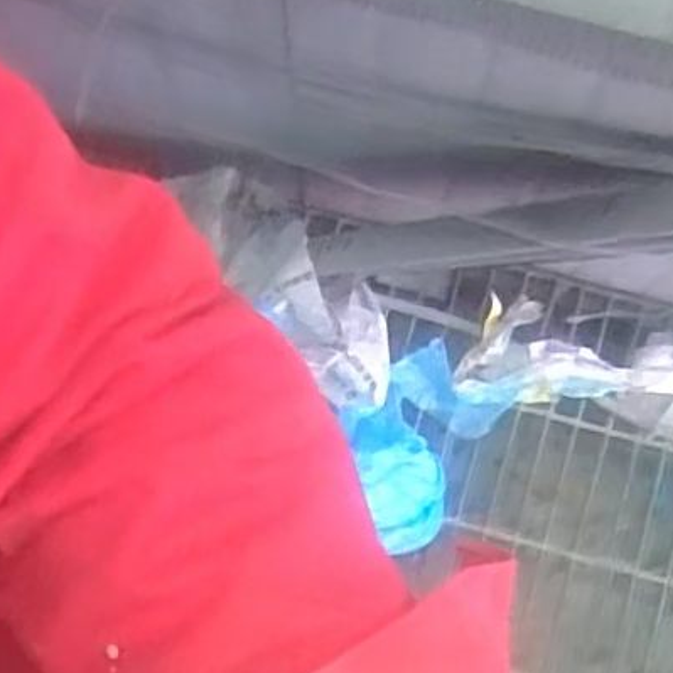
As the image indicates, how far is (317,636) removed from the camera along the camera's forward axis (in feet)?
1.01

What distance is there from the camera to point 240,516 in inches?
12.18

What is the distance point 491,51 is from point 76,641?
2.277 feet

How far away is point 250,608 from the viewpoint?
0.30 metres

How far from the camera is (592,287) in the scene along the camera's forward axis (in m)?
1.44

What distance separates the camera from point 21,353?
29.3 cm

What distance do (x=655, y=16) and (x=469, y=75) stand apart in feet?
1.18

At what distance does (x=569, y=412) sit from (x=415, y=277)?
273mm

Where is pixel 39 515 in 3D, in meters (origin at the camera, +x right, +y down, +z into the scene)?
(-0.088, 0.054, 0.317)

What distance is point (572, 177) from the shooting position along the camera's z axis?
3.491 feet

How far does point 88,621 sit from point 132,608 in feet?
0.06

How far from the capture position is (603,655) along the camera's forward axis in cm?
163.6

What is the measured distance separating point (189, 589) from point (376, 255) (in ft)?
3.22

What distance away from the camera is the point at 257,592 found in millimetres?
303

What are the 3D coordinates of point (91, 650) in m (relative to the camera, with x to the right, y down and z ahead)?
(-0.074, 0.095, 0.319)

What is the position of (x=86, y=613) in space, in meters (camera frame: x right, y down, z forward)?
(-0.075, 0.084, 0.319)

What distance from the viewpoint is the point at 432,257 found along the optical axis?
1.21m
